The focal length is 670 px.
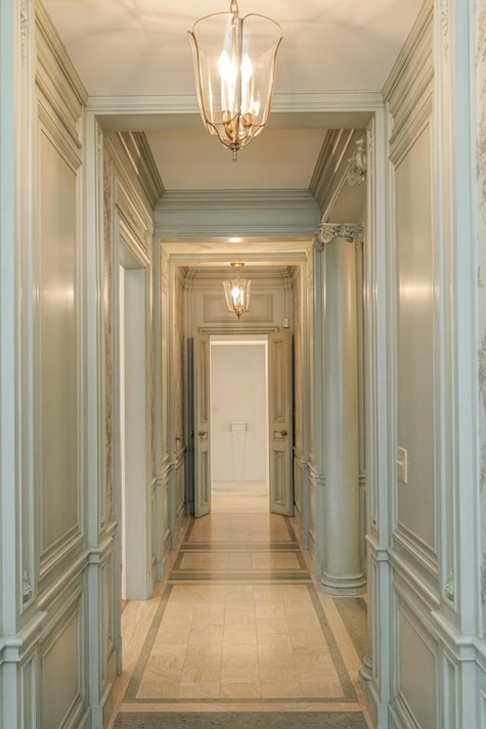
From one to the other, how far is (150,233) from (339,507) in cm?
259

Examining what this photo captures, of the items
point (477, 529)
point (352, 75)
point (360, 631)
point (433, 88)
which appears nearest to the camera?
point (477, 529)

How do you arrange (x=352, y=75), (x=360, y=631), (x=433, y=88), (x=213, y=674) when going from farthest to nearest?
(x=360, y=631) > (x=213, y=674) > (x=352, y=75) > (x=433, y=88)

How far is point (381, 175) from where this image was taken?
308cm

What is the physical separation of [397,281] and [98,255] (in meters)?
1.35

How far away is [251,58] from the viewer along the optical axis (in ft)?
7.15

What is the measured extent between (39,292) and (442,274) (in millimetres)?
1301

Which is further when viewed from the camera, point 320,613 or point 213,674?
point 320,613

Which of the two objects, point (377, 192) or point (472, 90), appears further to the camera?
point (377, 192)

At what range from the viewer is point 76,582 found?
2696mm

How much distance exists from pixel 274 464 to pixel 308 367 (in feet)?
7.77

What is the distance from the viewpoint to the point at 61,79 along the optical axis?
2.67 metres

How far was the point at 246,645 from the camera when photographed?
396cm

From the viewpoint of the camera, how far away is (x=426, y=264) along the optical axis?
238 centimetres

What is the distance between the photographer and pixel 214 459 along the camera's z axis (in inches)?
460

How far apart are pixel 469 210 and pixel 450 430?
25.6 inches

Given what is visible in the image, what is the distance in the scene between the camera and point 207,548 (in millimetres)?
6504

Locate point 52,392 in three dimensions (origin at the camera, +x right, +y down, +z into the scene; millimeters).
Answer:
(-687, 101, 2398)

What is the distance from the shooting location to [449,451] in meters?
2.04

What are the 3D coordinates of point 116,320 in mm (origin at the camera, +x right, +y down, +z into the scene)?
(-687, -236, 3621)

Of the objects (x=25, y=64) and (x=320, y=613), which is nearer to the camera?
(x=25, y=64)

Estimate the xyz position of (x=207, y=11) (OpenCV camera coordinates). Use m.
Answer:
(-0.13, -1.27, 2.48)

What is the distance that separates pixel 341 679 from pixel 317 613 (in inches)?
42.1
